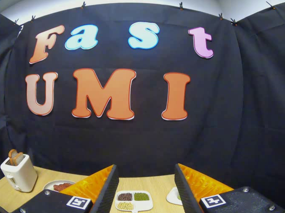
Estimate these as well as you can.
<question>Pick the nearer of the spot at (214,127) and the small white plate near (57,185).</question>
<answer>small white plate near (57,185)</answer>
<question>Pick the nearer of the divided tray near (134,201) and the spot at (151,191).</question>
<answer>divided tray near (134,201)</answer>
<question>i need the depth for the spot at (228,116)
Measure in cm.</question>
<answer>77.0</answer>
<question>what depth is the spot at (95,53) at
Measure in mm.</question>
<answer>712</answer>
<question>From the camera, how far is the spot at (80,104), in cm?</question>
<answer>72.3</answer>
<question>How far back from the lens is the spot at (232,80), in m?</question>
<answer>0.760</answer>
